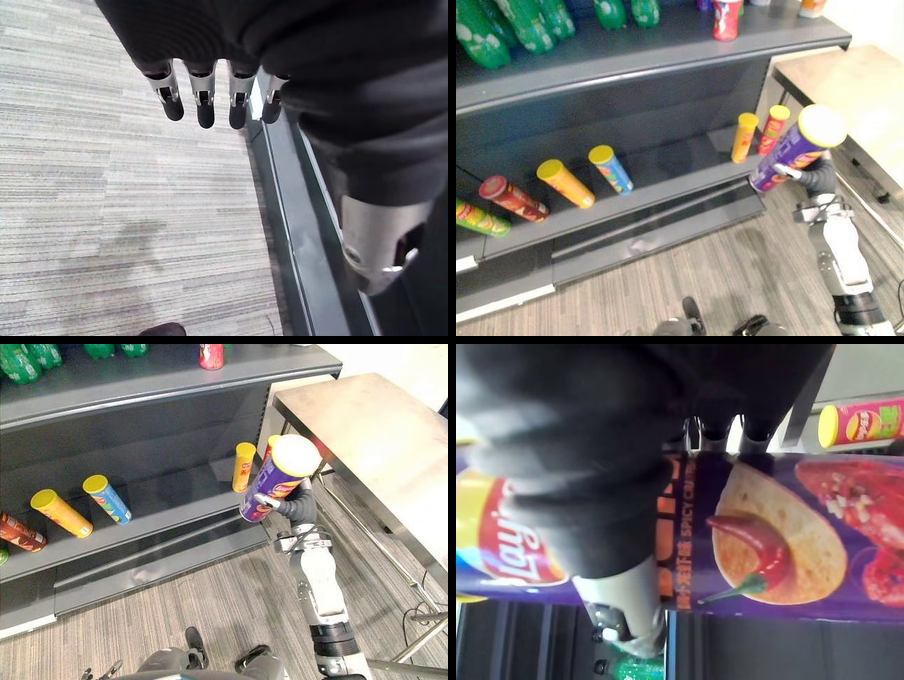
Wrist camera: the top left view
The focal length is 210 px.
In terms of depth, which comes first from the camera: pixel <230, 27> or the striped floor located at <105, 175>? The closer one is pixel <230, 27>.
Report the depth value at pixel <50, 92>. About 62.8 cm from the camera.
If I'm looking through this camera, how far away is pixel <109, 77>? Close to 72.0 cm.
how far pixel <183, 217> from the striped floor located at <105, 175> Roughly 24.2 cm in a straight line.
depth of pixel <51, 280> Close to 45.3 cm.
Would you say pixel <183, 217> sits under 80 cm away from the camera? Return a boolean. true
